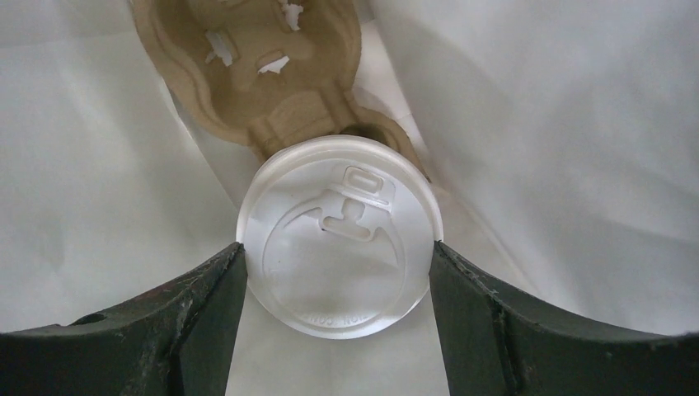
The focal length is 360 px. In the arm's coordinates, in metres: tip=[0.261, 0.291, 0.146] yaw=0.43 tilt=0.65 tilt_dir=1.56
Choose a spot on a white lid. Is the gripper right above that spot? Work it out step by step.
White lid: pixel (338, 239)
Where the gripper would land: (340, 249)
Error right in the picture ~ -0.002 m
Error up in the picture ~ 0.008 m
Picture right, in the arm's axes = (cos(yaw), sin(yaw)) = (cos(0.43), sin(0.43)) = (0.909, 0.417)
Picture up, in the arm's axes = (-sin(yaw), cos(yaw)) = (-0.417, 0.909)
Move = error right * picture right + error up * picture up = -0.002 * (0.909, 0.417) + 0.008 * (-0.417, 0.909) = (-0.005, 0.006) m
Target = tip + move = (0.261, 0.291) + (-0.005, 0.006) = (0.256, 0.297) m
Length of the move = sqrt((-0.005)**2 + 0.006**2) = 0.008 m
Lined up (within 0.02 m)? 0.008 < 0.02, so yes
